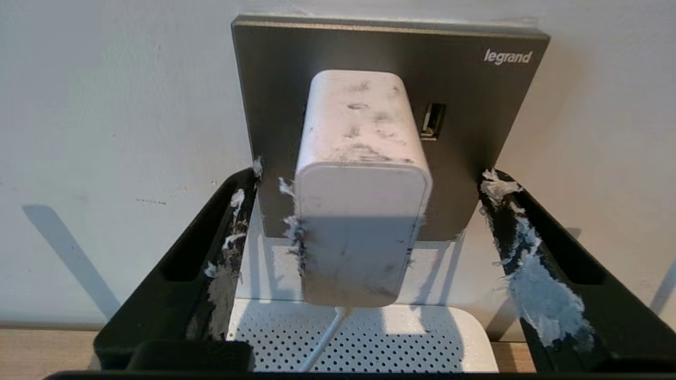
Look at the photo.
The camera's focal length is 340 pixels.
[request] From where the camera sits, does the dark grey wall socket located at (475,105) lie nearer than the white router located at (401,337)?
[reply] Yes
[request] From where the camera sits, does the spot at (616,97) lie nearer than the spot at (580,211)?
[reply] Yes
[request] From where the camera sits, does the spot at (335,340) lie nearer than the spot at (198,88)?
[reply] No
